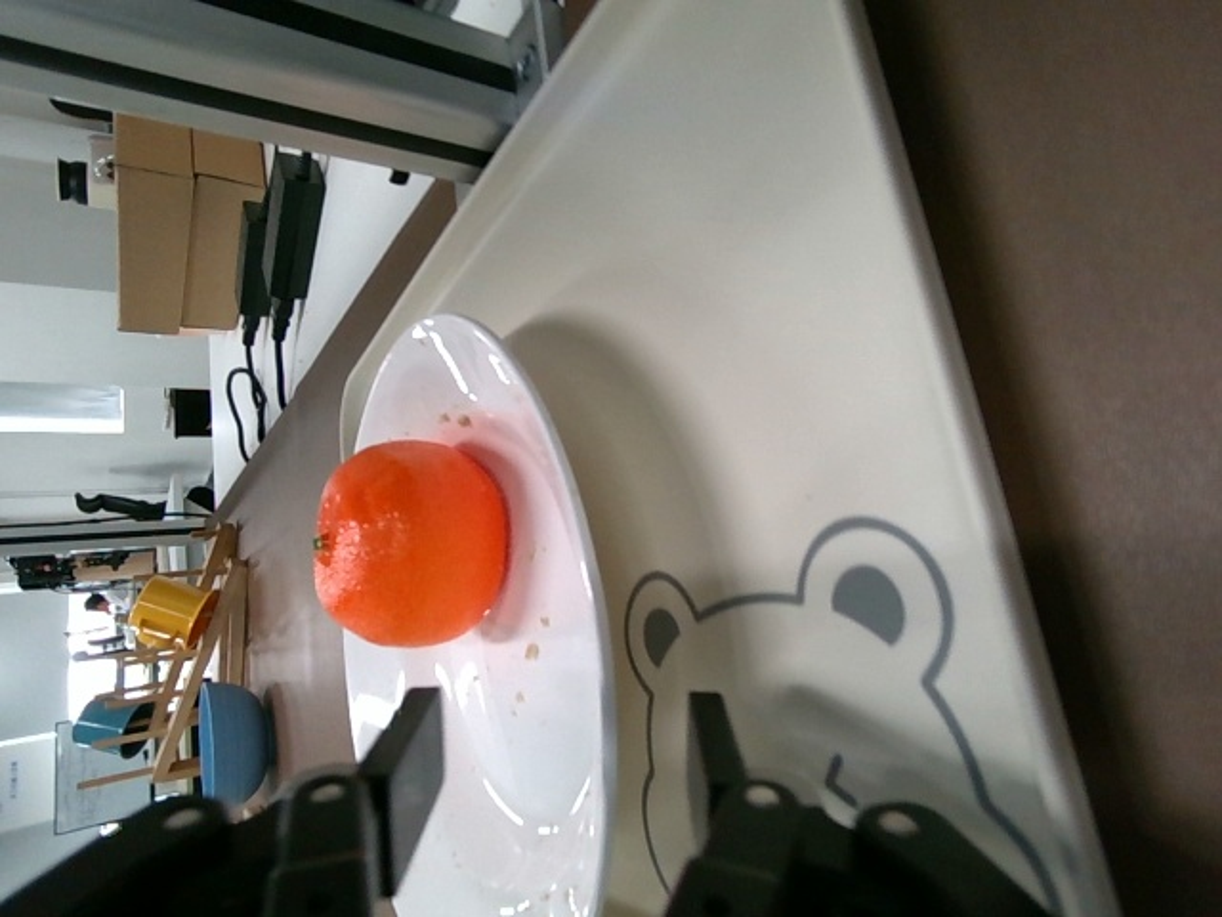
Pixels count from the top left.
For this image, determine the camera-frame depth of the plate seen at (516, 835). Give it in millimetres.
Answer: From the viewpoint of this photo, the plate seen at (516, 835) is 267 millimetres away.
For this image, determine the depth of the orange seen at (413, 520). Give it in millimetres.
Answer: From the viewpoint of this photo, the orange seen at (413, 520) is 243 millimetres away.
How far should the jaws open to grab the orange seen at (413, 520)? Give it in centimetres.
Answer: To fit around the orange seen at (413, 520), the fingers should spread 6.7 centimetres.
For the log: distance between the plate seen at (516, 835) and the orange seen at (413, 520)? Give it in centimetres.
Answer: As the crow flies, the plate seen at (516, 835) to the orange seen at (413, 520) is 12.3 centimetres.
